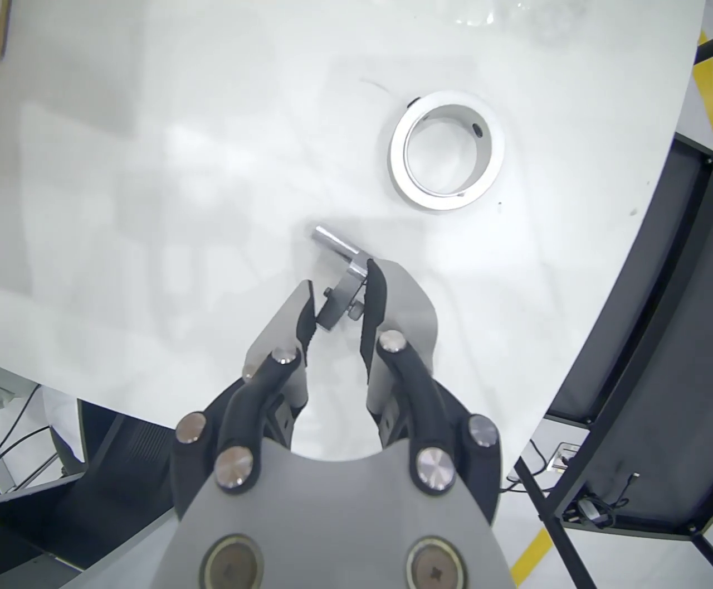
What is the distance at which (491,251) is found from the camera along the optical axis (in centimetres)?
13.1

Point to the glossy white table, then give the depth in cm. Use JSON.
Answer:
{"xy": [140, 184], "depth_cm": 13.8}

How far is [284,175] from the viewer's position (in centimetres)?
13.1

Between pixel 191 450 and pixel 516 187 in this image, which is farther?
pixel 516 187

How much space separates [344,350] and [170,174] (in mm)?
133

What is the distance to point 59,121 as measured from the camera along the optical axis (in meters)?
0.132

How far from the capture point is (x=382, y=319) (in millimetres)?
97

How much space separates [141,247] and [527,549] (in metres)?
1.549

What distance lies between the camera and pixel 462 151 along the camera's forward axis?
0.121 metres

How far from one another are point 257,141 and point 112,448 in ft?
2.033

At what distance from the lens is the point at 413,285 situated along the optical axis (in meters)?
0.106

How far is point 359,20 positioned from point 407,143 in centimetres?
5.8

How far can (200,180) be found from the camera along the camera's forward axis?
13.5cm

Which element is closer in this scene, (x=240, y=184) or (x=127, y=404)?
(x=240, y=184)

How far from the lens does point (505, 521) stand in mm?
909

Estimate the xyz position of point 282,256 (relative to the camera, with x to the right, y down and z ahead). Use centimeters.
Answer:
(-3.4, -1.5, 14.2)

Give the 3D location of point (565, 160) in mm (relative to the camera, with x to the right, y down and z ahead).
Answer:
(105, -59, 116)

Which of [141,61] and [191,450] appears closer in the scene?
[191,450]
